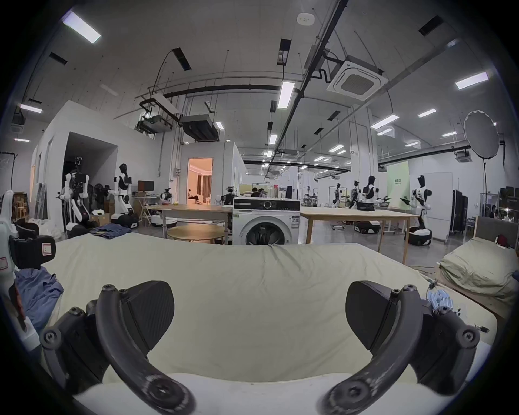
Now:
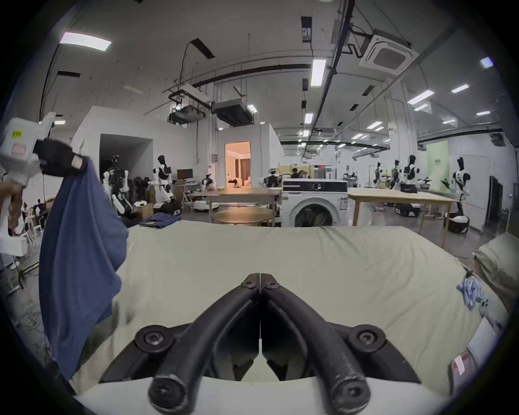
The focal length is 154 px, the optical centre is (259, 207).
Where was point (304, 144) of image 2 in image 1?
[267, 165]
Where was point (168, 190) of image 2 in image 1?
[126, 201]
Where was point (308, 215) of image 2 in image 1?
[262, 233]
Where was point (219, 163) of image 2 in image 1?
[180, 178]
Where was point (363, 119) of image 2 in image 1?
[326, 142]
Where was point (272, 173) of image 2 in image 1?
[230, 191]
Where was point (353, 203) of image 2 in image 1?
[306, 222]
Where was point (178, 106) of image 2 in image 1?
[147, 114]
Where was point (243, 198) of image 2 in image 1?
[197, 214]
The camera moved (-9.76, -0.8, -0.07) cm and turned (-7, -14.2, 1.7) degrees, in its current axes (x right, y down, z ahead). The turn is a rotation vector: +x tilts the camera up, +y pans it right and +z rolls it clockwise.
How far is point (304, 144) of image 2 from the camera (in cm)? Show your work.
In image 1: (267, 165)
Lens distortion: too large to triangulate
Depth: about 761.8 cm
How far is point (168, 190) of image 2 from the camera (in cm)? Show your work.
In image 1: (126, 201)
Lens distortion: too large to triangulate
Depth: about 341.9 cm
